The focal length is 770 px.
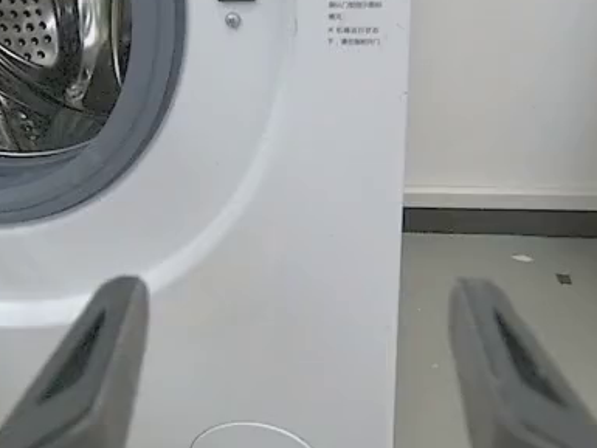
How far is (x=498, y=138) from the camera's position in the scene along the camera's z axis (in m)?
0.978

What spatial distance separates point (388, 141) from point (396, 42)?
0.195 feet

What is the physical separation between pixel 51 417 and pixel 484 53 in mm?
903

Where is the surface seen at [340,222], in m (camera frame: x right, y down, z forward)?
(0.026, -0.001, 0.482)

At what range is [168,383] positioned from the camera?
0.577 m

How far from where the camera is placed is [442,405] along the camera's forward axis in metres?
0.793

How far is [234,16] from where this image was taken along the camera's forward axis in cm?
43.8

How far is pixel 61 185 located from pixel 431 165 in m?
0.600

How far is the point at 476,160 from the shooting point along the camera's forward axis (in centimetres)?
99.7

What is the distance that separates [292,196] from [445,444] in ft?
1.281

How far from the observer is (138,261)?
53.5 cm

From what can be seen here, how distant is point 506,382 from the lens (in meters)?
0.090

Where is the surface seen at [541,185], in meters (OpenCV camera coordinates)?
(0.316, -0.051, 1.003)

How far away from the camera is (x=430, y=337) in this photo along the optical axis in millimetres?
882

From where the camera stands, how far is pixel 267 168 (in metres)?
0.470

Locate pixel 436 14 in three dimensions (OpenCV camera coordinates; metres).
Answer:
(0.160, -0.245, 0.905)

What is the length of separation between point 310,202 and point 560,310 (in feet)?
1.809
